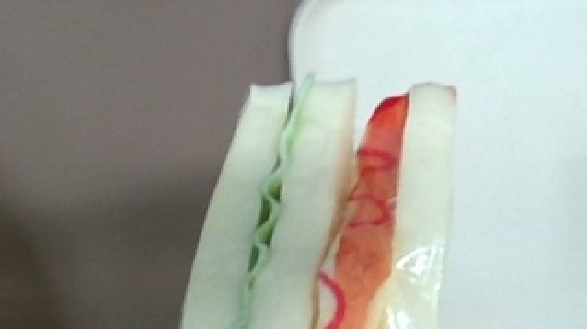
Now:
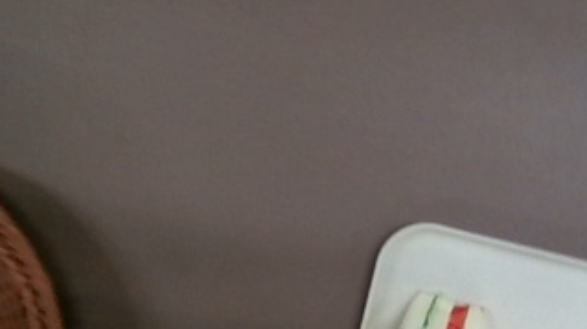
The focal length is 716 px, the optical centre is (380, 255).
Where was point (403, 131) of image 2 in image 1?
out of view
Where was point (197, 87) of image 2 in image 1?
out of view
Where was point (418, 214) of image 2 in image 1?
out of view
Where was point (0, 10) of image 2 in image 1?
out of view
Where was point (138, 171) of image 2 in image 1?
out of view
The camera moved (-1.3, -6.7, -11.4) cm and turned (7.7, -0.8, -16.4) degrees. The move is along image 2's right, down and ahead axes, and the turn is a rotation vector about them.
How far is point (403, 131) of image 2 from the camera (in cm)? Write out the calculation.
Match in image 1: out of view, so can't triangulate
Depth by eye ~ 48.2 cm
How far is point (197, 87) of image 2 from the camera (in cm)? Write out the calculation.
Match in image 1: out of view, so can't triangulate
Depth by eye ~ 48.3 cm
